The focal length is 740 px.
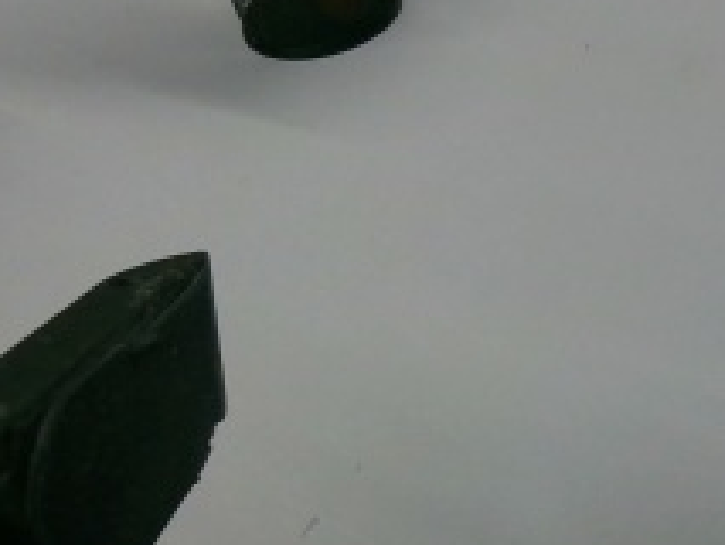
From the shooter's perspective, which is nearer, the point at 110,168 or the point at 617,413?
the point at 617,413

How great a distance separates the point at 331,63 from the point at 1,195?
15.1 cm

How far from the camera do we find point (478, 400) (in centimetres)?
21.3

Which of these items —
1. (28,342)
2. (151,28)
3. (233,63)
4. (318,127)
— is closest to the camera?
(28,342)

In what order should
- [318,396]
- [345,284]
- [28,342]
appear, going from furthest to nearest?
[345,284] > [318,396] > [28,342]

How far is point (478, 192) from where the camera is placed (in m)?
0.270

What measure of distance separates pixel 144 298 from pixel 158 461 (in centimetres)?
1.6

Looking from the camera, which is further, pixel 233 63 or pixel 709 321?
pixel 233 63

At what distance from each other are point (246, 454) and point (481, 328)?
7.7cm

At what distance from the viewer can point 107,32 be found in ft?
1.397

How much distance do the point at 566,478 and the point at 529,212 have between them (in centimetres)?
10.1

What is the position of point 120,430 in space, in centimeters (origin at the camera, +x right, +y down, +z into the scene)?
(-2.1, 1.4, 7.1)

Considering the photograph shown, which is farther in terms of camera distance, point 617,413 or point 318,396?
point 318,396

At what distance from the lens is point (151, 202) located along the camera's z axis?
31.4 centimetres

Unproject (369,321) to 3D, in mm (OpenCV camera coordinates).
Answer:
(3, 16, 244)

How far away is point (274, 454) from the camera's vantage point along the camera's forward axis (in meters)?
0.220

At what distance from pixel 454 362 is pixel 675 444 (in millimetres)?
68

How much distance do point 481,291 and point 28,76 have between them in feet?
0.949

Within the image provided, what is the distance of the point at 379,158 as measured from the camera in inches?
11.74

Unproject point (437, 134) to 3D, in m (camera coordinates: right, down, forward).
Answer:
(0.031, -0.056, 0.299)

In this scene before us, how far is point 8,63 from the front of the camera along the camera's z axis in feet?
1.392

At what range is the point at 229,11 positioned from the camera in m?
0.412

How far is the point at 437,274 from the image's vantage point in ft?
0.818
